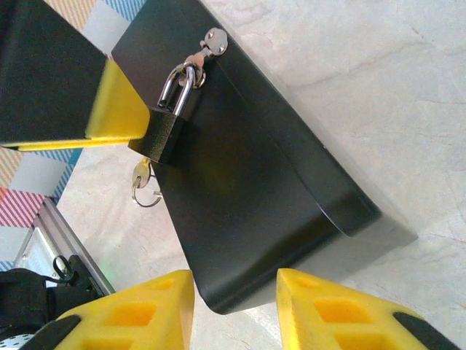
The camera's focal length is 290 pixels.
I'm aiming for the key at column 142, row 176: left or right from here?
left
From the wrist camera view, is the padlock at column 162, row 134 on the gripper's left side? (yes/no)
yes
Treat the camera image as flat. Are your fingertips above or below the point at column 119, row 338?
above
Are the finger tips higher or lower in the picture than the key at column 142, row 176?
lower
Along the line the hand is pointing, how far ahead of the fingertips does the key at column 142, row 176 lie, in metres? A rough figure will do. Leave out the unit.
0.09
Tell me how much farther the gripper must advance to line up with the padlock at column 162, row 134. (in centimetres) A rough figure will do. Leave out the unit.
8
